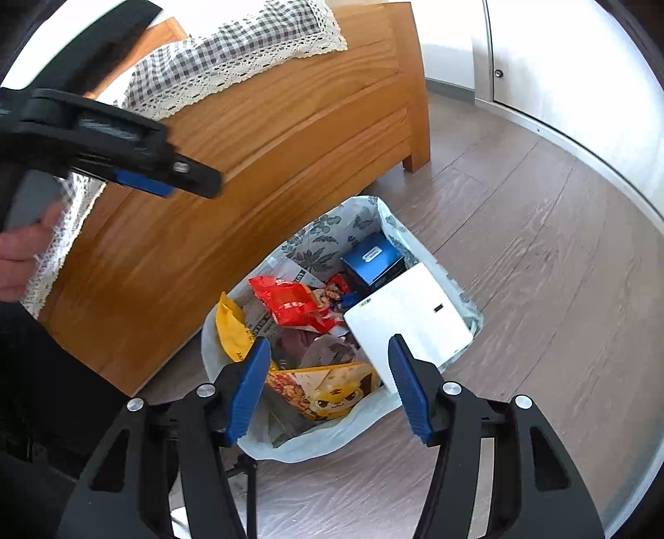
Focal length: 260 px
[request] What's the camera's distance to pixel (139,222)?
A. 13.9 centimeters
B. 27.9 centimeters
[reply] B
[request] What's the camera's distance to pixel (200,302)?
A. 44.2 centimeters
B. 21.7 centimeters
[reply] A
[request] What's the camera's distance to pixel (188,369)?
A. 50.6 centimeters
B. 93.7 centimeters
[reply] A
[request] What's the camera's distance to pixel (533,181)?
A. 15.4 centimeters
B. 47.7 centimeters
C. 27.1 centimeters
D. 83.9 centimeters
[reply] B
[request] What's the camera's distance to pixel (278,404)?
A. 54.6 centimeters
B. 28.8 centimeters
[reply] B
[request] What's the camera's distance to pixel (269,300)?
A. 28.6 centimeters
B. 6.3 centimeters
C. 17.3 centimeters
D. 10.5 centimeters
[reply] A
